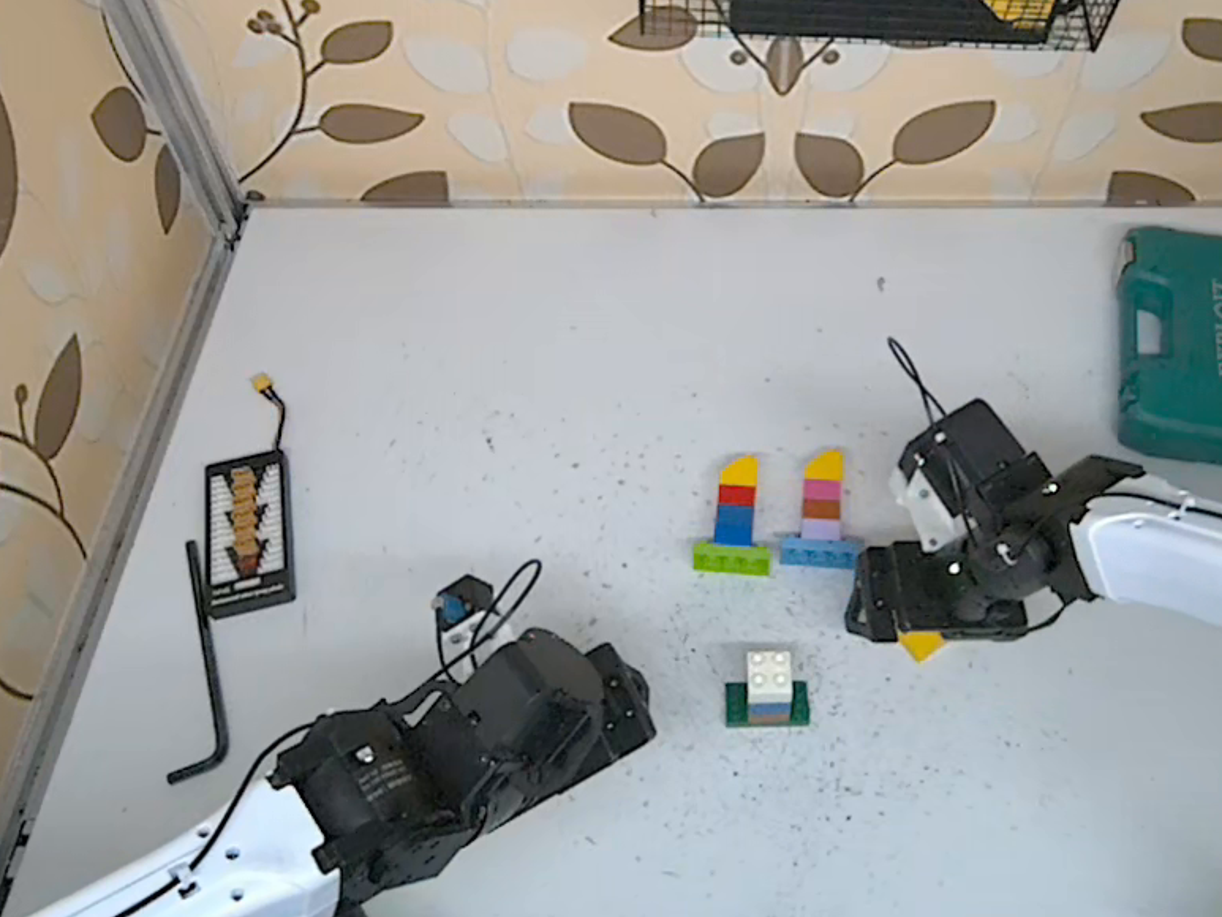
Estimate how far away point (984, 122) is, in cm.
118.5
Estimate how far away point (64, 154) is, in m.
0.994
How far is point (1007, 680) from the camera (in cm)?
90.5
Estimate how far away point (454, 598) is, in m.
0.751
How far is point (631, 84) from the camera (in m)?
1.135
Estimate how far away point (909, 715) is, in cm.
89.0
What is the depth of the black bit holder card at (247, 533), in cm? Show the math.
Physical size ≈ 12.8 cm
Edges: (247, 459), (247, 607)
Size in pixels = 607 − 459 = 148 px
Focal length ≈ 1160 px
Depth = focal length × physical size / size in pixels = 1160 × 12.8 / 148 = 100.3 cm
